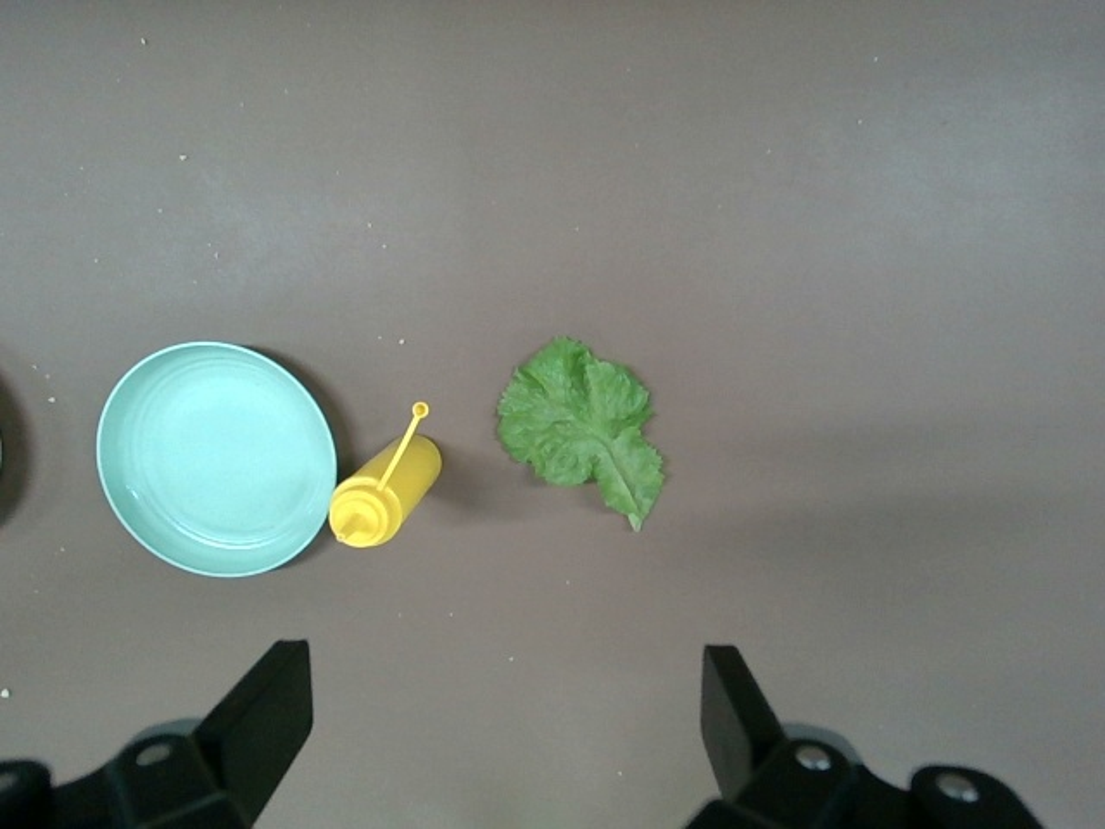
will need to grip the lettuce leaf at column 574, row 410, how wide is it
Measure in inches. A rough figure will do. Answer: 6 inches
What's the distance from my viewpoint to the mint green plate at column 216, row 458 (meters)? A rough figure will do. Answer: 0.56 meters
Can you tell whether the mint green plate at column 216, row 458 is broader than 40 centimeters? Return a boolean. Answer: false
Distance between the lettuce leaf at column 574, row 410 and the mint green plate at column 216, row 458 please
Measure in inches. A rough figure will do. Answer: 12 inches
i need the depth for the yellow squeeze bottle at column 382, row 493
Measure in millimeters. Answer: 417 millimeters
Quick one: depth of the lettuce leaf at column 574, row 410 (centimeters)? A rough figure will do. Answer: 54 centimeters
